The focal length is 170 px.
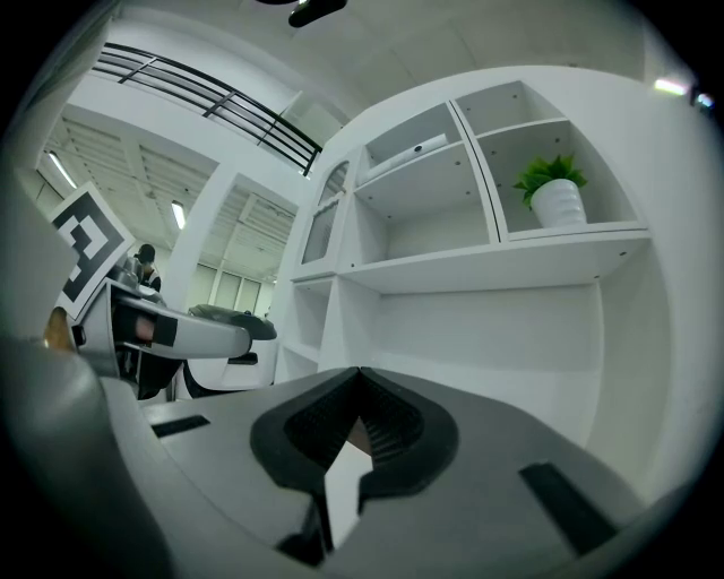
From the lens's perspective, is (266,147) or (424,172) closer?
(424,172)

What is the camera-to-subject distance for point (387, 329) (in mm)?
594

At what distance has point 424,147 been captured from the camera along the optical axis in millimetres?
386

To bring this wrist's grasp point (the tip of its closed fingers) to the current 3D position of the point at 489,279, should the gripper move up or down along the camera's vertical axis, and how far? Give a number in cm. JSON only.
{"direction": "up", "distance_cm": 6.8}

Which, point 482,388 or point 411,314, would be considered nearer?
point 482,388

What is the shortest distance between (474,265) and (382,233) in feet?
1.445

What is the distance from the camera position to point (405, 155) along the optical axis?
16.96 inches

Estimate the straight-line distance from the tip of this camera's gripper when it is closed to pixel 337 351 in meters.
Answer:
0.390

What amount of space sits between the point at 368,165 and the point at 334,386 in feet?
2.597

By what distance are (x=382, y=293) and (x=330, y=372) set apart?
54.1 cm

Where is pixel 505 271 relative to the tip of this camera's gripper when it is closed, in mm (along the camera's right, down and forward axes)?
(299, -82, 184)

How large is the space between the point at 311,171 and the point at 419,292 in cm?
242.4

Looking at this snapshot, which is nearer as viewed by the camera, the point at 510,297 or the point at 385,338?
the point at 510,297

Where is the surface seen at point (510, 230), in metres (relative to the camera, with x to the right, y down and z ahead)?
(0.433, -0.164, 0.394)

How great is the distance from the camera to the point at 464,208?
0.508 m

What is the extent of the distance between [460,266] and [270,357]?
41.17 inches

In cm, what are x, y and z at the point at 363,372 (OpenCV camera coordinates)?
(0.0, 5.5, 10.2)

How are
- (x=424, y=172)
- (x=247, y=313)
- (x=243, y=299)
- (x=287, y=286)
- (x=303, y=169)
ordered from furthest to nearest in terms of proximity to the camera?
(x=243, y=299) → (x=303, y=169) → (x=287, y=286) → (x=247, y=313) → (x=424, y=172)

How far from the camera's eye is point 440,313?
19.18 inches

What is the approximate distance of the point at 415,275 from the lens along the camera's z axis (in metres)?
0.401

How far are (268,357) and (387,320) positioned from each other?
2.438 ft

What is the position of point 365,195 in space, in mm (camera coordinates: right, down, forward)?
(11, -323, 563)

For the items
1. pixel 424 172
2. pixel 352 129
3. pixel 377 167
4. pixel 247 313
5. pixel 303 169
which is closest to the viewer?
pixel 424 172

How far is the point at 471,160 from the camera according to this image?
0.948ft

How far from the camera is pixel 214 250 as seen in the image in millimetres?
3511

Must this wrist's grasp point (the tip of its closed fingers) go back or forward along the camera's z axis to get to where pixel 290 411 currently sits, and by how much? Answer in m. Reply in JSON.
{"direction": "back", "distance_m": 0.049}

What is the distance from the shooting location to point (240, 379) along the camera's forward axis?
70.4 centimetres
